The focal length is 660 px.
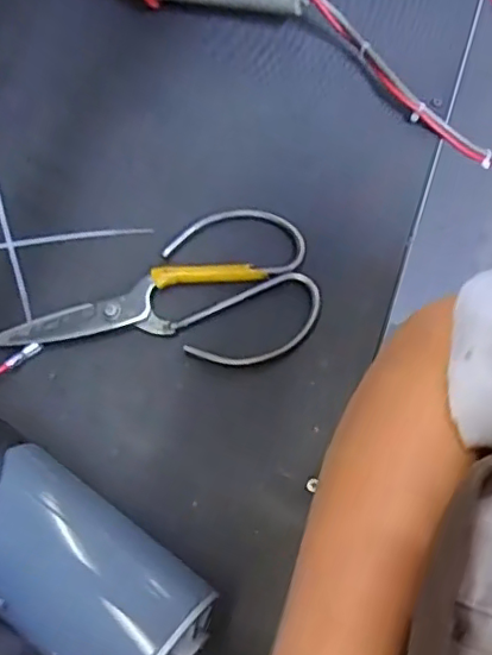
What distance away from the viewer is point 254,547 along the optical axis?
0.37 m

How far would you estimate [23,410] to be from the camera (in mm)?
415

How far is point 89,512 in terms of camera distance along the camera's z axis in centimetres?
34.3

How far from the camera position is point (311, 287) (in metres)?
0.42

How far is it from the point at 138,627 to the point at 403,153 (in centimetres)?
33.6

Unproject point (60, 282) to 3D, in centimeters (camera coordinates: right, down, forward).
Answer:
(-11.8, -2.8, 44.7)

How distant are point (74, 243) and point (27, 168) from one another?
0.217 feet

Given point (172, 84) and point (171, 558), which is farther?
point (172, 84)

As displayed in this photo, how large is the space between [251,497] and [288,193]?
198mm

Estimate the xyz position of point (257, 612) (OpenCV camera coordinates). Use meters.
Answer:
(0.006, 0.159, 0.357)

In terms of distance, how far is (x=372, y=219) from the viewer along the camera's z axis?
1.433ft

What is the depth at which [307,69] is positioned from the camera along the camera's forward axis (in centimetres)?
48.2

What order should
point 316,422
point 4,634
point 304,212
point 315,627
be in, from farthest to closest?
point 304,212, point 316,422, point 4,634, point 315,627

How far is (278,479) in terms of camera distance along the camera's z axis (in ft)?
1.27

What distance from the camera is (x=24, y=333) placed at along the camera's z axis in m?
0.42

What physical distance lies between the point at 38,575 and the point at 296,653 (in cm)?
14.7

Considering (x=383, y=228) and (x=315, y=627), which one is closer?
(x=315, y=627)

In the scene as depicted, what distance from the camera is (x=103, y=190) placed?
18.28 inches

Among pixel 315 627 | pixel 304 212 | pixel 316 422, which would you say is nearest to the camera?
pixel 315 627

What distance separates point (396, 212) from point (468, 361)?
19.7 cm

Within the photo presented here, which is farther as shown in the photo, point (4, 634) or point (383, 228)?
point (383, 228)

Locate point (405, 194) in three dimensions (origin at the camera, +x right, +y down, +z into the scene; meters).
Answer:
(0.107, -0.088, 0.443)

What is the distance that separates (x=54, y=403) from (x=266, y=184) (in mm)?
195
